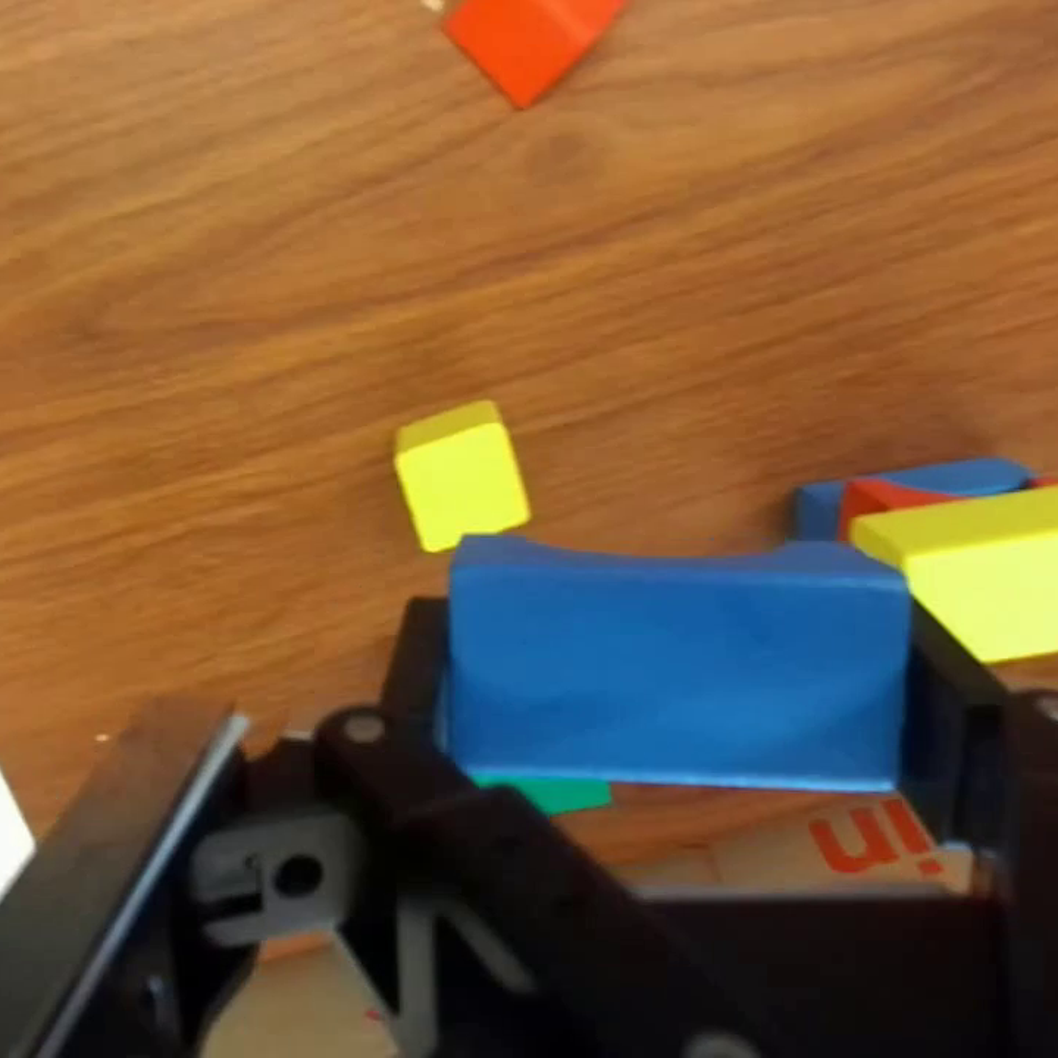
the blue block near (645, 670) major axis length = 0.06 meters
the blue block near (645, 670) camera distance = 0.15 meters
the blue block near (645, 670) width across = 0.03 meters
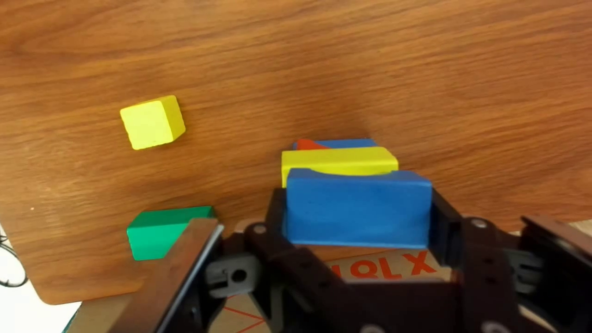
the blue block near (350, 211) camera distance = 0.15 meters
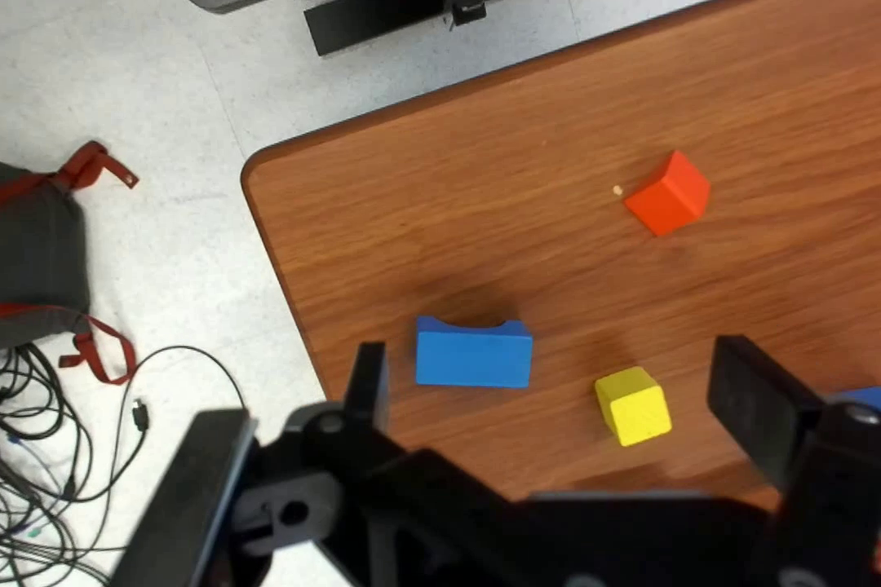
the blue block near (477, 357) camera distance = 0.31 meters
